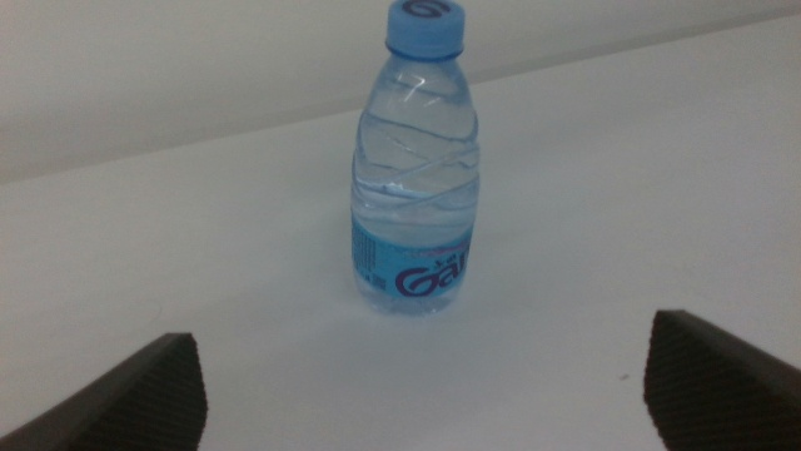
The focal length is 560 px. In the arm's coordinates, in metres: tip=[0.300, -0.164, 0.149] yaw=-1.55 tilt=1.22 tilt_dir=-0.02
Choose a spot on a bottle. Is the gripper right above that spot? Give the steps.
Bottle: pixel (416, 154)
Going straight down, the gripper lands: below the image
Gap right in the image ≈ 0.009 m
Gap up in the image ≈ 0.146 m
Image right, in the arm's axes = (cos(yaw), sin(yaw)) = (cos(-1.55), sin(-1.55)) = (0.021, -1.000)
Image up, in the arm's axes = (-sin(yaw), cos(yaw)) = (1.000, 0.021)
Move = gap right * image right + gap up * image up = 0.009 * (0.021, -1.000) + 0.146 * (1.000, 0.021) = (0.146, -0.006) m
Goal = tip + move = (0.300, -0.164) + (0.146, -0.006) = (0.446, -0.170) m
Length of the move = sqrt(0.146^2 + (-0.006)^2) = 0.146 m
Lined up (within 0.02 m)? 0.146 >= 0.02, so no
